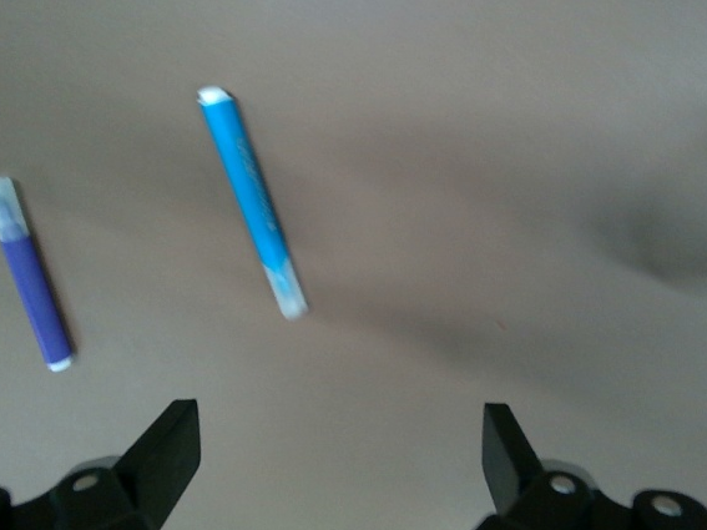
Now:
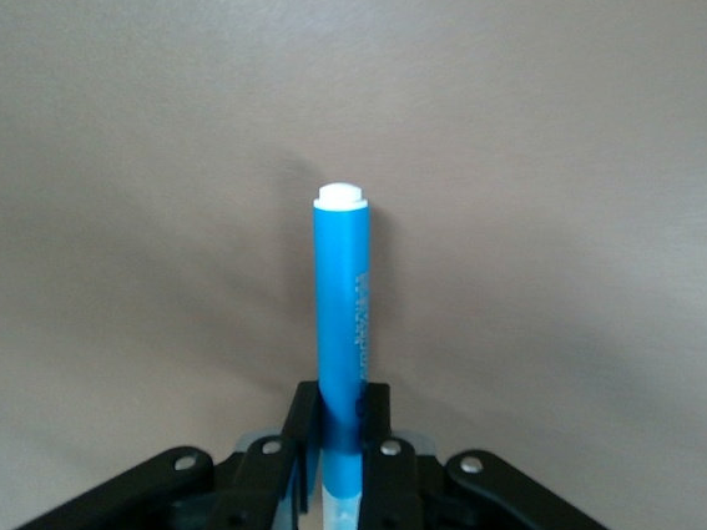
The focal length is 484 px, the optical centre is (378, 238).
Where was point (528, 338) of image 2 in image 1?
[390, 151]
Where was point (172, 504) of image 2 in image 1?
on the gripper
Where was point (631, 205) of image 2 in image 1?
[435, 46]
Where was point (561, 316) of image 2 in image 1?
[408, 132]
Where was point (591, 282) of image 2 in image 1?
[422, 105]
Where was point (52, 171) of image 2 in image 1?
[71, 99]
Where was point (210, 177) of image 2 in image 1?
[165, 83]
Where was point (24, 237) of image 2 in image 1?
[67, 146]
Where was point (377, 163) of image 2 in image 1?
[264, 52]
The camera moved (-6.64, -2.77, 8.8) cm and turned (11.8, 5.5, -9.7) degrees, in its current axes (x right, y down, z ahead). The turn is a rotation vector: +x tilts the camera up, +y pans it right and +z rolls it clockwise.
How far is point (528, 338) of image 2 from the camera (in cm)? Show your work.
In image 1: (390, 151)
Lens distortion: small
Corrected for the turn = (390, 151) rotated by (-11.8, -5.5, 9.7) degrees = (350, 250)
Disparity in x = 350 - 528 = -178 px
Pixels from centre = 350 - 378 = -28 px
Depth = (focal length × move right - pixels from centre × move ahead) / disparity = (484 × (-6.64) - (-28) × 8.8) / (-178) = (-3213.76 - (-246.4)) / (-178) = -2967.36 / (-178) = 16.7 cm
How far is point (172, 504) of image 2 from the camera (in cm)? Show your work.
In image 1: it moves with the camera, so can't triangulate
Depth ≈ 10.1 cm
